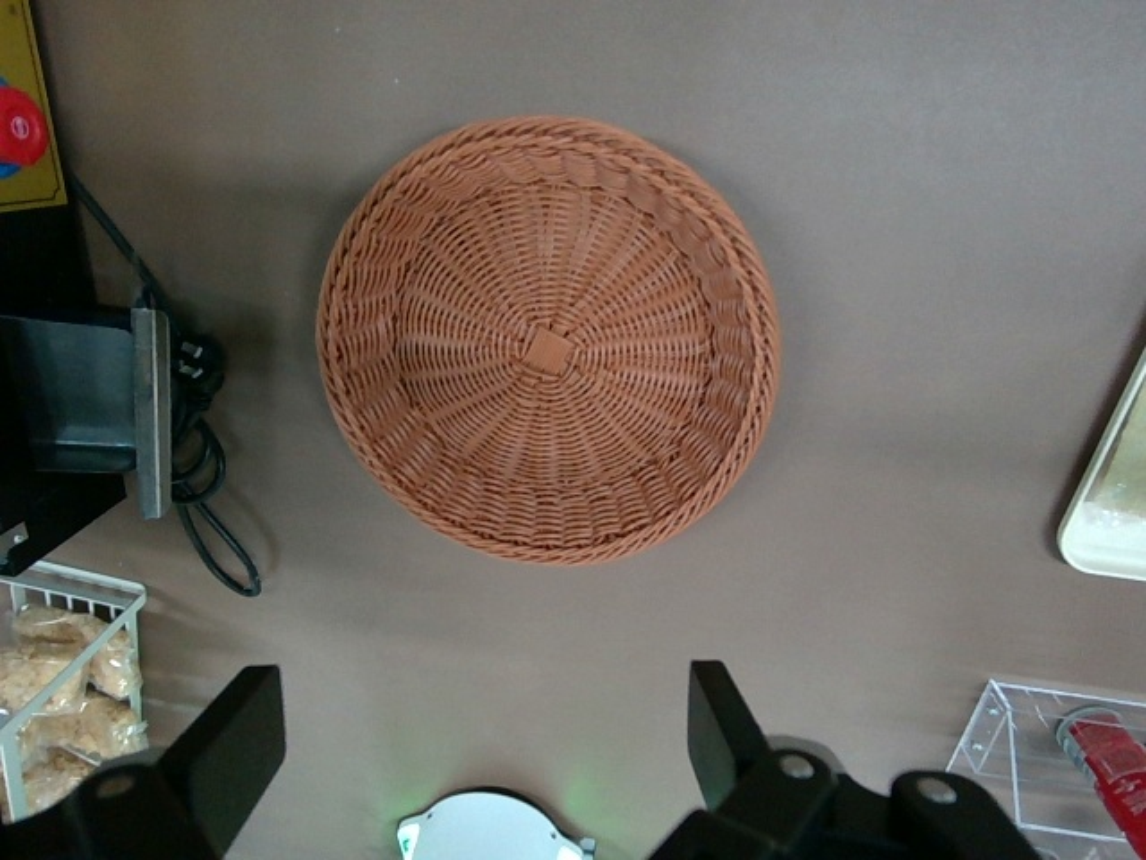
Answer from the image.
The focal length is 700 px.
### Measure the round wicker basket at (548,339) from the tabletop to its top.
5.8 centimeters

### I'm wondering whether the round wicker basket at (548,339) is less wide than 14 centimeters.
No

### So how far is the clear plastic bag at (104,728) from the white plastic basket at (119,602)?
12.9 centimeters

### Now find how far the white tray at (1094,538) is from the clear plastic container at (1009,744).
21.3 centimeters

